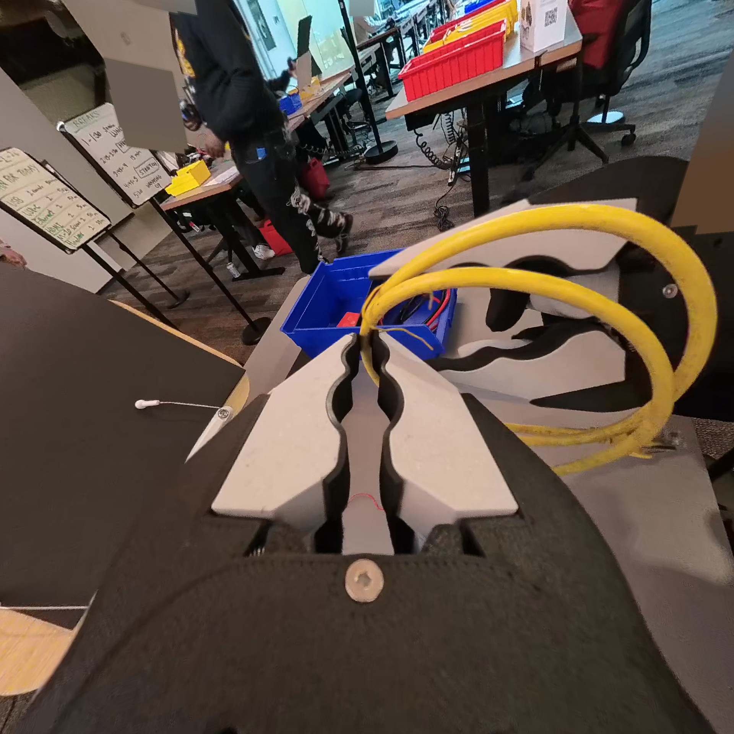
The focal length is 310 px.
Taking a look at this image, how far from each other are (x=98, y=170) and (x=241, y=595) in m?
1.83

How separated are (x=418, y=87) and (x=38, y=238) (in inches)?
165.91

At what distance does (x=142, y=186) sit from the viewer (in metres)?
1.38

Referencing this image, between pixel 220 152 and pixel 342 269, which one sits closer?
pixel 342 269

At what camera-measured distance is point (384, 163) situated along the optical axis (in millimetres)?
3293

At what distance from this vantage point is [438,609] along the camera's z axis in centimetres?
4.6

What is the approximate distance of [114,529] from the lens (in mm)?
303

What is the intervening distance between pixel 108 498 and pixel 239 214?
2.70 metres

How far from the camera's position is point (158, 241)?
4.57m

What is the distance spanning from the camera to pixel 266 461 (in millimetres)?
73

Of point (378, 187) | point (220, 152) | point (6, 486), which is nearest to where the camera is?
point (6, 486)

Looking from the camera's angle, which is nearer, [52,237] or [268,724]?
[268,724]

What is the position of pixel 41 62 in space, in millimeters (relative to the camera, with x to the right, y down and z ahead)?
(-5173, -4845, 4893)

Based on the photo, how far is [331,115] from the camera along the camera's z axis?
351.5 centimetres

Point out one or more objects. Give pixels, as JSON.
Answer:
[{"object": "blue bin", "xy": [337, 317]}, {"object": "yellow ethernet cords", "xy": [596, 294]}]

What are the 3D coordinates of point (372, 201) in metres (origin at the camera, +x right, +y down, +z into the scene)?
(0.054, -1.497, 2.789)

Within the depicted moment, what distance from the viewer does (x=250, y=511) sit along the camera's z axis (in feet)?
0.21

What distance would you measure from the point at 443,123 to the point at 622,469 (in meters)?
4.08
